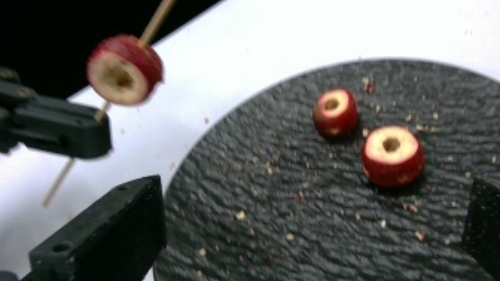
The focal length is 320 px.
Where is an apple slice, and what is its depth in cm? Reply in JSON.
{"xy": [392, 153], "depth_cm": 15.8}
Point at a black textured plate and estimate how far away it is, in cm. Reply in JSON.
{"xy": [308, 254], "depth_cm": 15.6}
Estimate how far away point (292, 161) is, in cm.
20.5
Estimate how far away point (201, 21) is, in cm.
49.9
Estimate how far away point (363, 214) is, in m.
0.163
